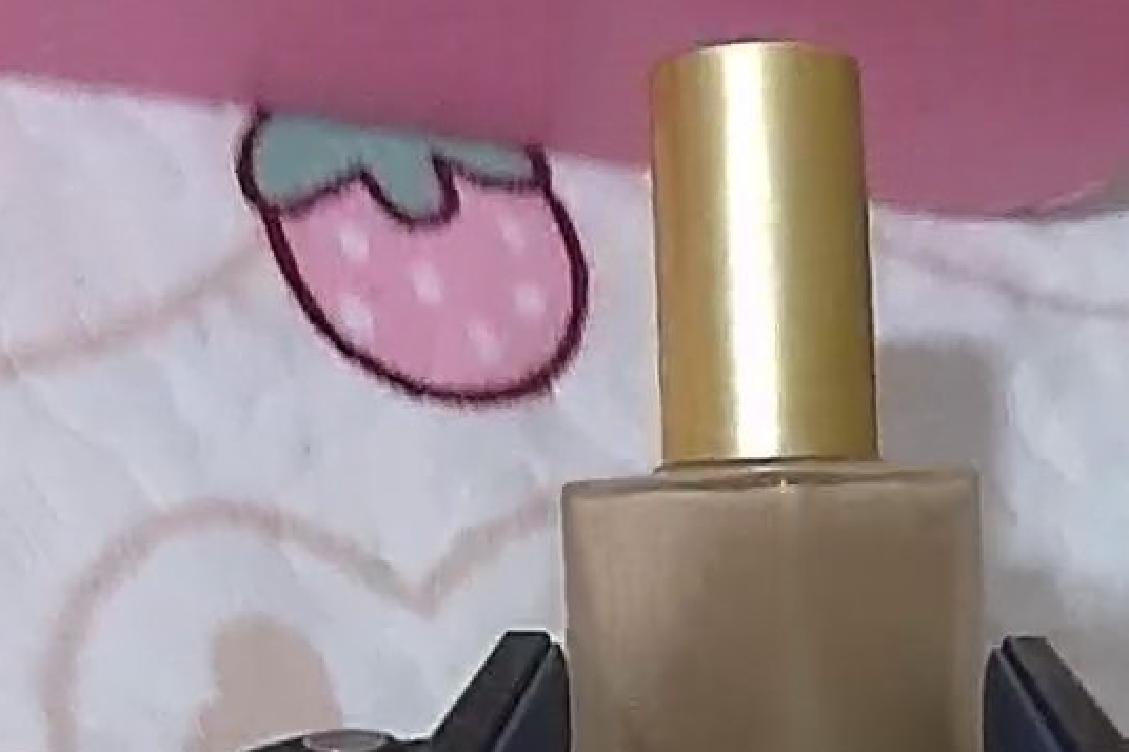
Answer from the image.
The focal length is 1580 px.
Gust hitting the gold cap at column 765, row 298 on its centre-facing side: would it move right or left in the photo? Format: JSON Answer: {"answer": "right"}
If the gold cap at column 765, row 298 were pushed sideways toward the image's nearest edge, would it go left or right? Format: JSON Answer: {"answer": "right"}
